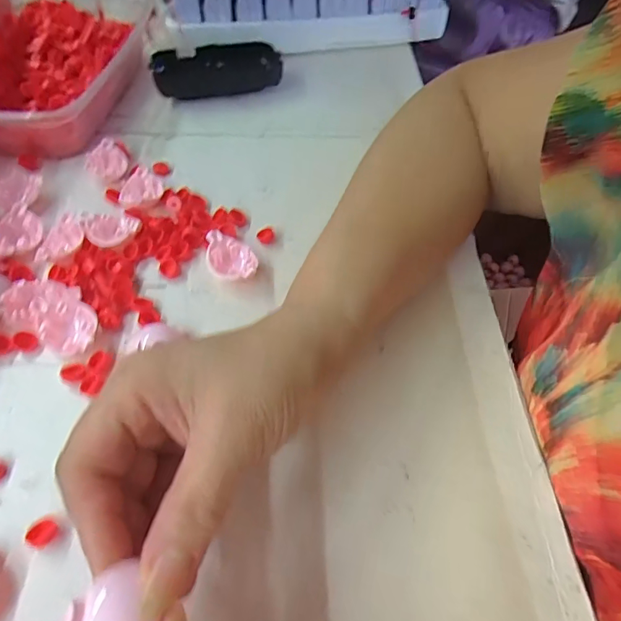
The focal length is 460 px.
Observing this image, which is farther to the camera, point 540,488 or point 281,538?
point 540,488

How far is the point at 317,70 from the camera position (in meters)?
0.444

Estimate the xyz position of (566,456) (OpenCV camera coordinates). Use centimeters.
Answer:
(11.7, 6.7, 20.9)

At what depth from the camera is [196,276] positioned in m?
0.291

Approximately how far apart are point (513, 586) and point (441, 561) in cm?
3.1

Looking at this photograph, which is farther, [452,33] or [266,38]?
[452,33]

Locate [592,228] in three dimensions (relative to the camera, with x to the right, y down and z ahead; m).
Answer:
(0.152, -0.044, 0.247)

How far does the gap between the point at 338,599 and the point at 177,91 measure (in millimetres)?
394

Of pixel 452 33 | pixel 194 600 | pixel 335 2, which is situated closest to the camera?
pixel 194 600

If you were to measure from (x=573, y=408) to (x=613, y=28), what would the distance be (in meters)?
0.163

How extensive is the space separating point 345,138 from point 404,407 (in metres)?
0.245

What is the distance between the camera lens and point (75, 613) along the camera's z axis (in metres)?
0.134

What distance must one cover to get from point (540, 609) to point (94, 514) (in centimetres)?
18.4

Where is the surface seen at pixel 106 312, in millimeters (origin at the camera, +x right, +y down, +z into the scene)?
(-116, 1, 261)

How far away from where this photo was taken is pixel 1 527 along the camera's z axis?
0.204 meters

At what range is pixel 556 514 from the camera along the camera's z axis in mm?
216

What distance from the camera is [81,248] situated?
0.287m

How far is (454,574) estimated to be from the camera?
201mm

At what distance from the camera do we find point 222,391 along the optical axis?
6.29 inches

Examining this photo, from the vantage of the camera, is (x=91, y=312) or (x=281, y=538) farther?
(x=91, y=312)

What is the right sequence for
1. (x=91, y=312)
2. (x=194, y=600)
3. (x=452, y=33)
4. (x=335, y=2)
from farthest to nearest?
1. (x=452, y=33)
2. (x=335, y=2)
3. (x=91, y=312)
4. (x=194, y=600)

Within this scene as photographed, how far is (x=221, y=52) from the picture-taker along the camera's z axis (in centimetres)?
41.2

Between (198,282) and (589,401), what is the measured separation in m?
0.222
